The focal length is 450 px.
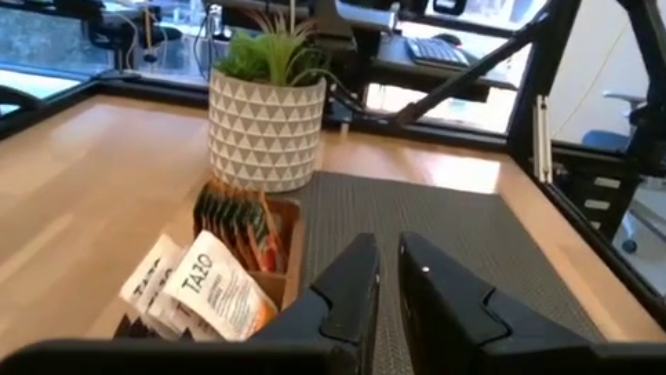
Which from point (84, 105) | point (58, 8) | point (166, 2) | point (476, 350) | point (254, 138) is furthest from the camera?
point (166, 2)

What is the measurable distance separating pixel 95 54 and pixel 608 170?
3.106 m

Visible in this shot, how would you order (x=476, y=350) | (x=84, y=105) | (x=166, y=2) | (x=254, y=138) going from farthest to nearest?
(x=166, y=2) > (x=84, y=105) > (x=254, y=138) > (x=476, y=350)

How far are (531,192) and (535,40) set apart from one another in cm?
27.3

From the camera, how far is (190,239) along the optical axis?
1.434 ft

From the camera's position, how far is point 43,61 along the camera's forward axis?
3.053 meters

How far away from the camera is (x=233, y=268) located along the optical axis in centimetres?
29.2

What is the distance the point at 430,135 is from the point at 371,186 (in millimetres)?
275

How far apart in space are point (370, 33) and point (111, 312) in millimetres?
959

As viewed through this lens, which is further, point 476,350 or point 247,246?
point 247,246

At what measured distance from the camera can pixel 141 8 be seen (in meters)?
2.524

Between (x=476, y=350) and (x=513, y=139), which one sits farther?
(x=513, y=139)

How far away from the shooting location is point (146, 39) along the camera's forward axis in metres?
2.526

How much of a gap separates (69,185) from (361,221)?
0.325 m

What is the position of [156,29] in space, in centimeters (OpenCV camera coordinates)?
(-101.9, -91.5, 258.6)

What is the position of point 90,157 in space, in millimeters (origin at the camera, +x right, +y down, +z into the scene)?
(-304, -37, 567)

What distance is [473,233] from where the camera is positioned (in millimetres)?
521

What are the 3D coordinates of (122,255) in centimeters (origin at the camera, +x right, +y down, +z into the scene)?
(-18.4, 6.0, 39.7)

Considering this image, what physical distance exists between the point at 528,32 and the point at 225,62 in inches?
20.24

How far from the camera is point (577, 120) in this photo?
10.535 ft

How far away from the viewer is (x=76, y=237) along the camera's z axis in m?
0.413

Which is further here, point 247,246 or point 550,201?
point 550,201

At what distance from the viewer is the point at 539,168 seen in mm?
734
